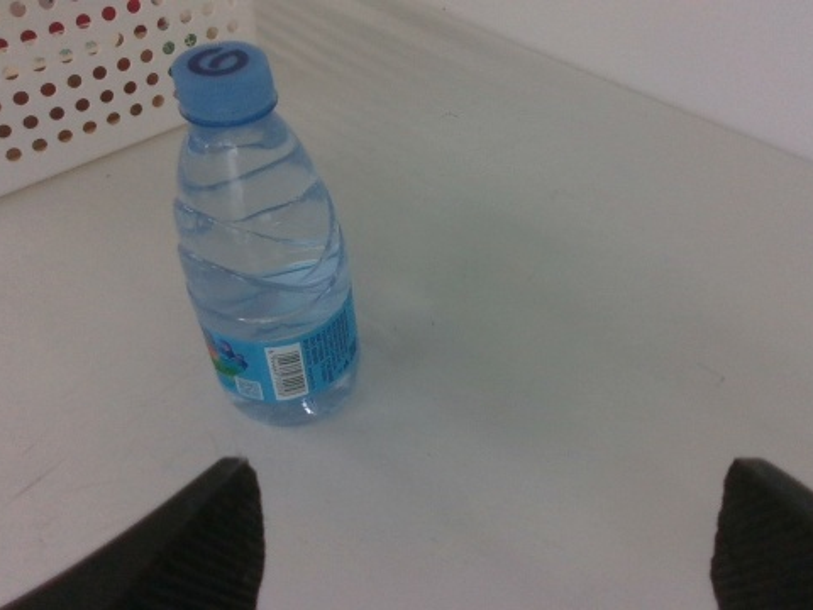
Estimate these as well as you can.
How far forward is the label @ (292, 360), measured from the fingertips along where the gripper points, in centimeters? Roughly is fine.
19 centimeters
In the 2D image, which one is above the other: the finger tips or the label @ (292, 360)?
the label @ (292, 360)
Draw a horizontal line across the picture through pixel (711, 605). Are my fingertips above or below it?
above
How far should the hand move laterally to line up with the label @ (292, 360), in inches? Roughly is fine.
3 inches left
